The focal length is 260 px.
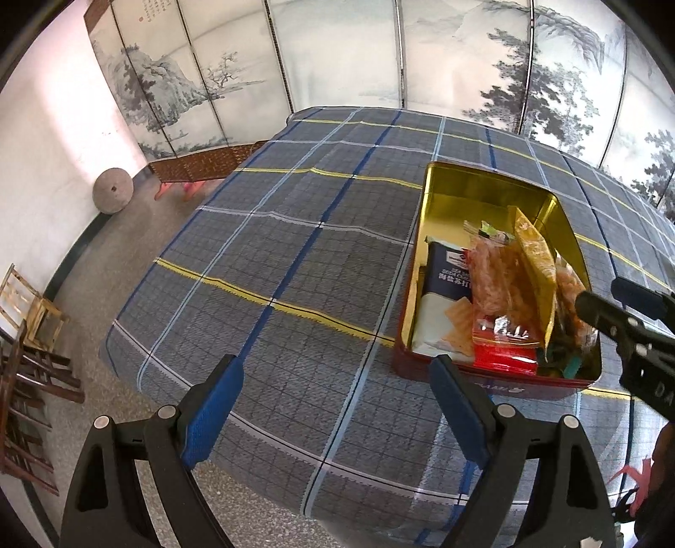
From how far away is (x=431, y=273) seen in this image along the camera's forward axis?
0.196 m

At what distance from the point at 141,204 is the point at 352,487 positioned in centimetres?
259.6

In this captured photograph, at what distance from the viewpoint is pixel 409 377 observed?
0.602ft

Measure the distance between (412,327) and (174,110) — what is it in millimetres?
1766

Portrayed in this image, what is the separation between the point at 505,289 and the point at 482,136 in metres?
0.452

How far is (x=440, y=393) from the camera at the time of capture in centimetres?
9.2

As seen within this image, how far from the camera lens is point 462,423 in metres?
0.071

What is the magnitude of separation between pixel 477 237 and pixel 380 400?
0.149 meters

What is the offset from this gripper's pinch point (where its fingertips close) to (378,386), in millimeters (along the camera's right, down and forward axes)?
(33, 42, 58)

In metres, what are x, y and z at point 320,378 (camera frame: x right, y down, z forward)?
(-0.012, 0.073, 0.197)

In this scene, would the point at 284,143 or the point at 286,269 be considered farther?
the point at 284,143

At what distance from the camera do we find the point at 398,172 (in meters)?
0.345

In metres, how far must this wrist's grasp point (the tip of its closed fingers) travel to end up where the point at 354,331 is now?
0.087

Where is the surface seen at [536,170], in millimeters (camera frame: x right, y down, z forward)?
(367, -214, 336)

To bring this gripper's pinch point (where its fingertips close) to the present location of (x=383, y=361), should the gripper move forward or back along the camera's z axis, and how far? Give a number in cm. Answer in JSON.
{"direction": "forward", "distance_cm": 6.9}

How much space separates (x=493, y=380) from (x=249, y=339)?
0.202m

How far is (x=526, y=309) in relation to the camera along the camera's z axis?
0.138 metres

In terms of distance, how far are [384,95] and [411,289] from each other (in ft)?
3.451

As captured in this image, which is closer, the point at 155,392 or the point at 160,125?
the point at 155,392

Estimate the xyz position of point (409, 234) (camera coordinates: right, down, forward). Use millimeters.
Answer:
(80, -57, 272)

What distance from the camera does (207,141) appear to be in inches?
50.24

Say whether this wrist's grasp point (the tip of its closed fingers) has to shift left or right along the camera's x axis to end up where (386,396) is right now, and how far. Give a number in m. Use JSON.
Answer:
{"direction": "right", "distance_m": 0.038}

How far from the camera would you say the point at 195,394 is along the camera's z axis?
0.075 m

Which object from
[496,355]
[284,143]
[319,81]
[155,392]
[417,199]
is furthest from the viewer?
[319,81]

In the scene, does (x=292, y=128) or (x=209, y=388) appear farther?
(x=292, y=128)

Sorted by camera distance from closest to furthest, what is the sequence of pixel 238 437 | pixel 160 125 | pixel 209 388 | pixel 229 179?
1. pixel 209 388
2. pixel 238 437
3. pixel 229 179
4. pixel 160 125

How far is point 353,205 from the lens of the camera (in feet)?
1.017
